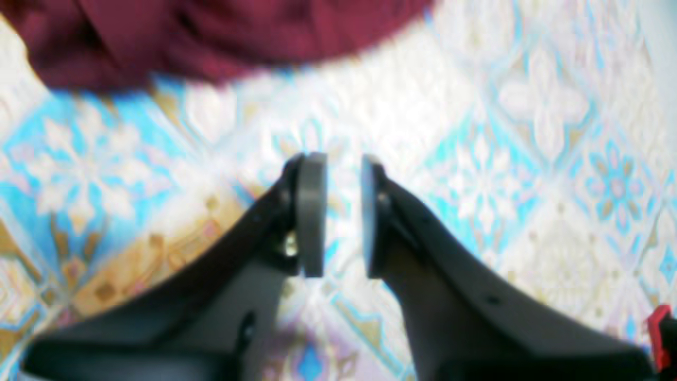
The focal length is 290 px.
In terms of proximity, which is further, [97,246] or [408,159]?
[408,159]

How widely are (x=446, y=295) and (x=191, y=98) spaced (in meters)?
0.165

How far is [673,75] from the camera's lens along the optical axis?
0.876ft

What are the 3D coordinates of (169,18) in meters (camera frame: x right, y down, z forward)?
(-0.093, -0.095, 0.158)

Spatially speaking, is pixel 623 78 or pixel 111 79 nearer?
pixel 111 79

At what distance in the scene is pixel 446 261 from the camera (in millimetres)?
68

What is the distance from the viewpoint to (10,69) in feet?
0.472

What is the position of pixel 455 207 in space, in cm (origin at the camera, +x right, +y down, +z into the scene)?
(7.7, 1.1, 19.2)

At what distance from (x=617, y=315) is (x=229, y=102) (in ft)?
1.002

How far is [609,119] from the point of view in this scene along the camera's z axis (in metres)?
0.236

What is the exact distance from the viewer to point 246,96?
17.1 centimetres

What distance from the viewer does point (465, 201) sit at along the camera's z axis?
19.5cm

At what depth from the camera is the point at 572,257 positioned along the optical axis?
208mm

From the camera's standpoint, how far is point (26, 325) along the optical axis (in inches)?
5.18

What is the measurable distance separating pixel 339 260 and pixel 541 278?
0.145 metres

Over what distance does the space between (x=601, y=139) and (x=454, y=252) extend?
0.250 metres

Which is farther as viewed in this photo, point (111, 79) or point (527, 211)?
point (527, 211)

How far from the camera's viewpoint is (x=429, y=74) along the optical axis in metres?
0.202

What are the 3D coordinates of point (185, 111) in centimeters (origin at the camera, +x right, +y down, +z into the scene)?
(-8.6, -4.4, 16.2)

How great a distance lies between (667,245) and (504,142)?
0.170 m

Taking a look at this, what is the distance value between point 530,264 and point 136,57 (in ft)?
0.894
